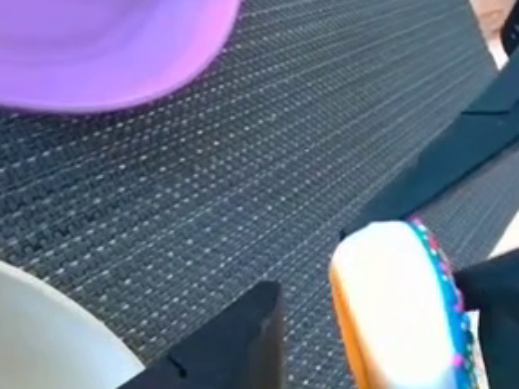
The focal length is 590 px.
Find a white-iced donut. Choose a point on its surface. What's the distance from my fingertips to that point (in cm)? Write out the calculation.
Where the fingertips would meet: at (390, 311), depth ~ 11.0 cm
White-iced donut: at (406, 330), depth ~ 10.1 cm
Ahead = object depth - fingertip depth = 10.1 - 11.0 = -0.9 cm
Right of the fingertips ~ 0.2 cm
Down from the fingertips ~ 0.2 cm
Straight-line distance = sqrt(ahead**2 + right**2 + down**2) = sqrt((-0.9)**2 + 0.2**2 + 0.2**2) = 0.9 cm
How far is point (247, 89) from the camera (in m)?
0.273
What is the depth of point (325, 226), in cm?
29.0
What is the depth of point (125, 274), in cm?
20.2
